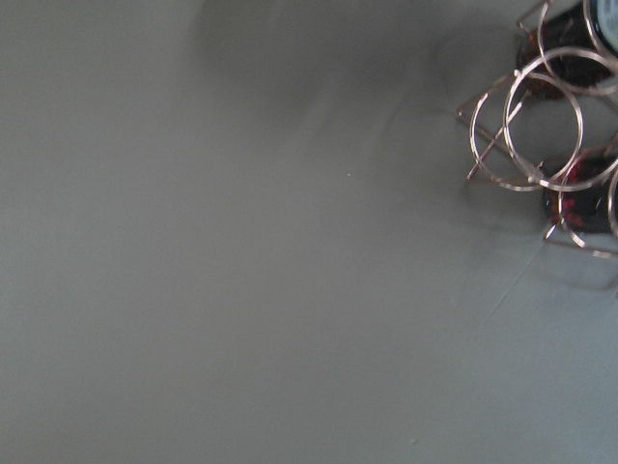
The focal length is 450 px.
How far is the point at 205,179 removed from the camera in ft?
1.263

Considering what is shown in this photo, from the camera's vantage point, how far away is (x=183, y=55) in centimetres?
37.6

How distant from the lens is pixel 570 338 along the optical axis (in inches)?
15.64

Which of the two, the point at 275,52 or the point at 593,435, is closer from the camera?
the point at 275,52

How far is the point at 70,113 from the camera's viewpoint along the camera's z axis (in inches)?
14.97

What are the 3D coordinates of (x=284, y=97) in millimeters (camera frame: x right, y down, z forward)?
(-21, -116, 379)

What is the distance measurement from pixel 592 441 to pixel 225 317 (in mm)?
350

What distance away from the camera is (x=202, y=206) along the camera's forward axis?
38.7 centimetres

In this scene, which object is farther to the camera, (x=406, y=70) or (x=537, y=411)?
(x=537, y=411)

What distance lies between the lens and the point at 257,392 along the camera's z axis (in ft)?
1.317

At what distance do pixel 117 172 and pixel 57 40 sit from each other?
0.120 meters

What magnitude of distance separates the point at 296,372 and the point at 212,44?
0.291 metres

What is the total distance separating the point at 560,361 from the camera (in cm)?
39.9

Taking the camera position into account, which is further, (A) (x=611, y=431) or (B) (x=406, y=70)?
(A) (x=611, y=431)

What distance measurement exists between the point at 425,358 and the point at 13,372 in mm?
368

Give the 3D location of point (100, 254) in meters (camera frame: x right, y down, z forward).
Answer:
(-0.181, 0.017, 0.390)

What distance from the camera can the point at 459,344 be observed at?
39.8 cm

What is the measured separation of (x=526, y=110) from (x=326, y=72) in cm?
17.2

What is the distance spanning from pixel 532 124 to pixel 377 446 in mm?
313

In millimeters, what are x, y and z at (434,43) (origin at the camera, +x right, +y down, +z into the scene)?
(104, -159, 375)

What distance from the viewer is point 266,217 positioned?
15.27 inches
